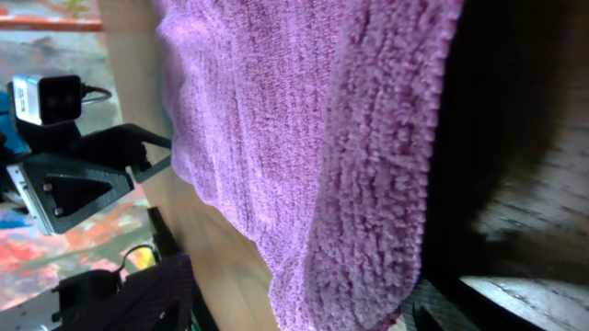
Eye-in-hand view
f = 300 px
To line the gripper up with the purple cloth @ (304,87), it needs to move 0.5 cm right.
The along-axis distance from the fingertips to the purple cloth works out to 4.4 cm.
